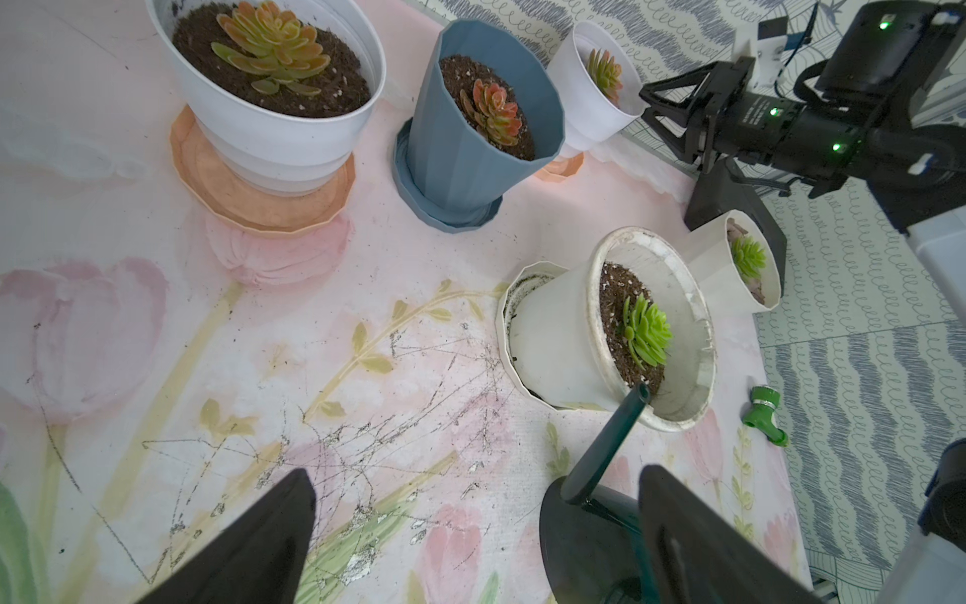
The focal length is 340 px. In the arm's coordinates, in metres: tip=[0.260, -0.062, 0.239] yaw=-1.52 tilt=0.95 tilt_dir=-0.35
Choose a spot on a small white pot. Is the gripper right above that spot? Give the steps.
Small white pot: at (287, 154)
Where the gripper would land: (346, 453)
Offset right in the picture ≈ -0.077 m
Offset up in the picture ≈ 0.177 m
Picture right, in the arm's axes = (cos(yaw), sin(yaw)) = (cos(-1.52), sin(-1.52)) = (0.051, -0.999)
Picture up, in the arm's axes = (-sin(yaw), cos(yaw)) = (0.999, 0.051)
Move = offset right · picture right + offset up · picture up = -0.077 · (0.051, -0.999) + 0.177 · (0.999, 0.051) = (0.173, 0.086) m
Target = tip + move = (0.260, -0.062) + (0.173, 0.086) = (0.433, 0.024) m
Length of the move = √(0.173² + 0.086²) = 0.193 m
Lined up (within 0.02 m)? 0.193 ≥ 0.02, so no
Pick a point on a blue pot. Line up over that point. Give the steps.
Blue pot: at (461, 174)
Where the gripper would land: (346, 453)
Offset right in the picture ≈ 0.055 m
Offset up in the picture ≈ 0.217 m
Picture right, in the arm's axes = (cos(yaw), sin(yaw)) = (cos(-1.52), sin(-1.52)) = (0.051, -0.999)
Picture up, in the arm's axes = (-sin(yaw), cos(yaw)) = (0.999, 0.051)
Move = offset right · picture right + offset up · picture up = 0.055 · (0.051, -0.999) + 0.217 · (0.999, 0.051) = (0.220, -0.044) m
Target = tip + move = (0.260, -0.062) + (0.220, -0.044) = (0.480, -0.106) m
Length of the move = √(0.220² + (-0.044)²) = 0.224 m
Lined up already (within 0.02 m)? 0.224 ≥ 0.02, so no
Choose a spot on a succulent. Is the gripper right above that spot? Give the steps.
Succulent: at (494, 114)
Where the gripper would land: (346, 453)
Offset right in the picture ≈ 0.075 m
Offset up in the picture ≈ 0.267 m
Picture right, in the arm's axes = (cos(yaw), sin(yaw)) = (cos(-1.52), sin(-1.52)) = (0.051, -0.999)
Picture up, in the arm's axes = (-sin(yaw), cos(yaw)) = (0.999, 0.051)
Move = offset right · picture right + offset up · picture up = 0.075 · (0.051, -0.999) + 0.267 · (0.999, 0.051) = (0.271, -0.061) m
Target = tip + move = (0.260, -0.062) + (0.271, -0.061) = (0.531, -0.123) m
Length of the move = √(0.271² + (-0.061)²) = 0.278 m
Lined up (within 0.02 m)? 0.278 ≥ 0.02, so no
